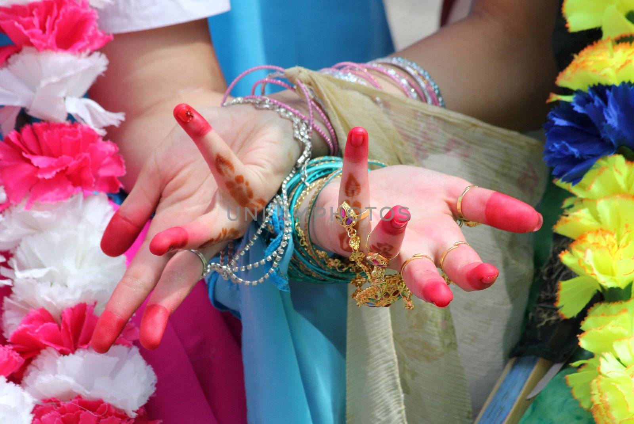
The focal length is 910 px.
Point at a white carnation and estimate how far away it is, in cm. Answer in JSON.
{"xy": [93, 377], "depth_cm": 49.1}
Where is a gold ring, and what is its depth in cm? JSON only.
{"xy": [459, 210], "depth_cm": 43.0}
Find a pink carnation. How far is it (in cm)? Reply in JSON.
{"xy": [62, 333], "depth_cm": 50.0}
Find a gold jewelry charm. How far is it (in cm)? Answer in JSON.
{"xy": [372, 275], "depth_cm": 42.6}
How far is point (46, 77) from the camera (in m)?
0.54
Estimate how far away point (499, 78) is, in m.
0.59
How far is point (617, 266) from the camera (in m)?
0.45
